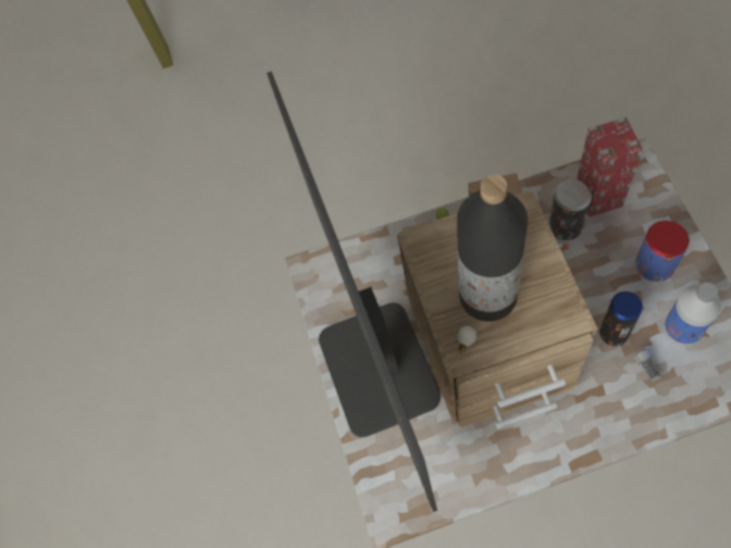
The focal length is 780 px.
(1) What's the depth of the can at (620, 319) in this frame? Answer in a sentence.
Solution: The can at (620, 319) is at a depth of 4.1 feet.
(2) Seen from the camera, which is farther off, the spot at pixel (175, 164) or the monitor at (355, 353)? Answer in a sentence.
Solution: Seen from the camera, of the spot at pixel (175, 164) and the monitor at (355, 353) the further one is the spot at pixel (175, 164).
(3) The bulb at (466, 338) — depth? Answer in a sentence.
Solution: From where the picture was taken, the bulb at (466, 338) is about 3.7 feet away.
